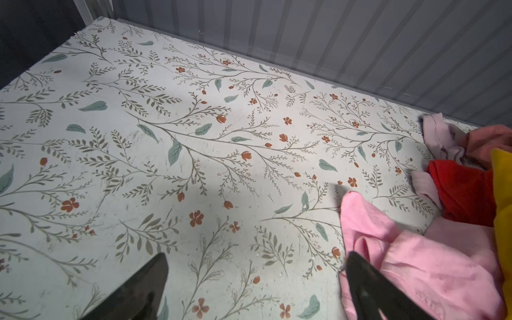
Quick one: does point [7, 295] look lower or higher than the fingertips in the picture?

lower

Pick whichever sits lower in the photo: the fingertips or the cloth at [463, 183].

the fingertips

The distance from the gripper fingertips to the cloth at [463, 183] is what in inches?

15.5

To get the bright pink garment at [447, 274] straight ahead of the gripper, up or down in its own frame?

down

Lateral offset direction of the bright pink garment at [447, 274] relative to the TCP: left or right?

right

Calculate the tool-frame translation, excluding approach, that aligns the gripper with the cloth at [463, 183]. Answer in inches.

right: 13.5 / down: 3.0

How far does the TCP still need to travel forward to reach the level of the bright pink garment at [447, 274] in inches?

2.5

